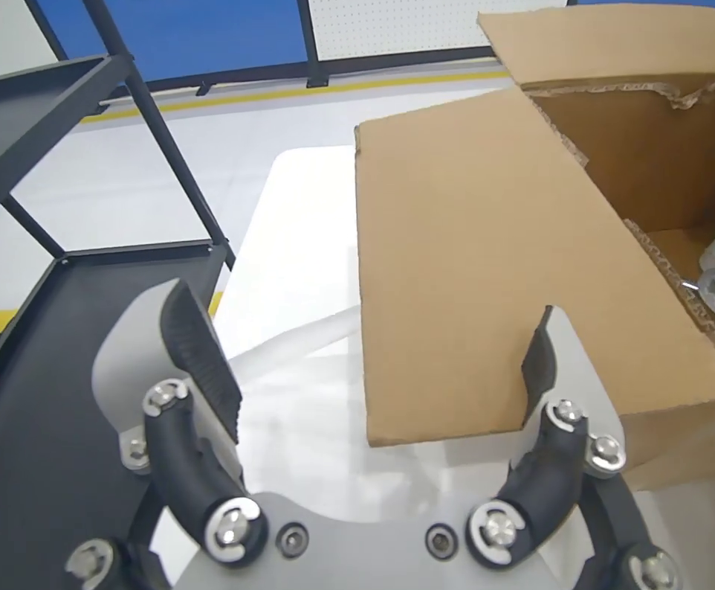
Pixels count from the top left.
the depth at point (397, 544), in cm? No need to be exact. roughly 6 cm
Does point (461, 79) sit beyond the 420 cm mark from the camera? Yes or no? no
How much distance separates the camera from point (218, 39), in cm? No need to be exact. roughly 203 cm
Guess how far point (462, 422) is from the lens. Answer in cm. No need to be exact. roughly 11 cm
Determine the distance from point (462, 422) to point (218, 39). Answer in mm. roughly 2611 mm
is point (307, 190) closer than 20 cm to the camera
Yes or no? no
